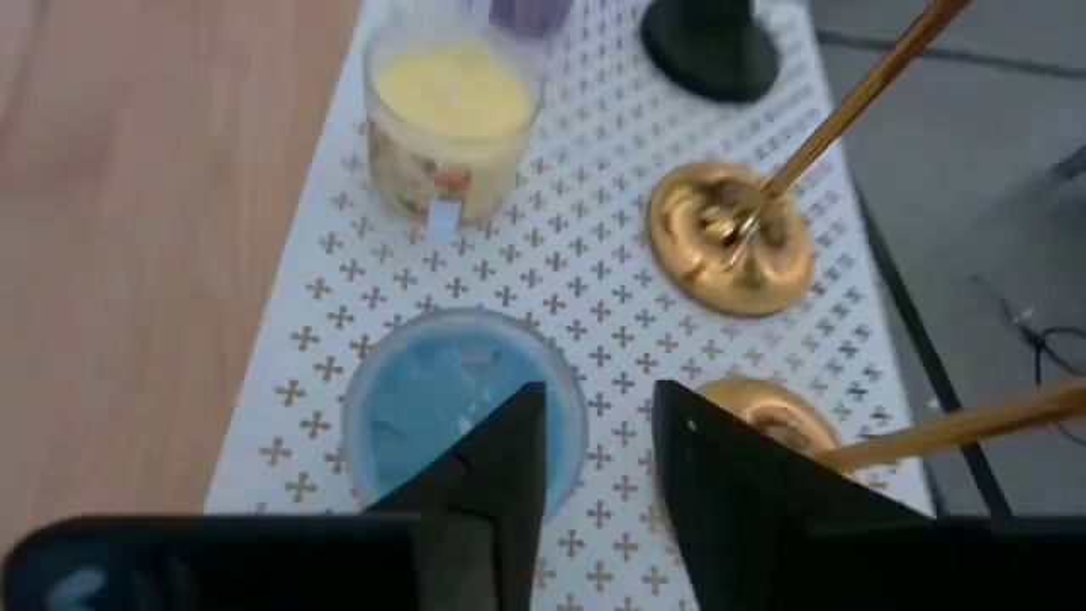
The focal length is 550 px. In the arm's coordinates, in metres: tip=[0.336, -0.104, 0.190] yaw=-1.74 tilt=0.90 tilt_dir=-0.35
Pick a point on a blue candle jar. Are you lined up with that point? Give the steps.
Blue candle jar: at (453, 408)
Where the gripper would land if lowered straight down: (580, 421)
Error right in the image ≈ -0.027 m
Error up in the image ≈ 0.000 m
Image right, in the arm's axes = (cos(yaw), sin(yaw)) = (cos(-1.74), sin(-1.74)) = (-0.168, -0.986)
Image up, in the arm's axes = (-sin(yaw), cos(yaw)) = (0.986, -0.168)
Move = error right × image right + error up × image up = -0.027 × (-0.168, -0.986) + 0.000 × (0.986, -0.168) = (0.005, 0.027) m
Target = tip + move = (0.336, -0.104) + (0.005, 0.027) = (0.341, -0.077) m
Distance to move = √(0.005² + 0.027²) = 0.027 m
Lined up (within 0.02 m)? 0.027 ≥ 0.02, so no
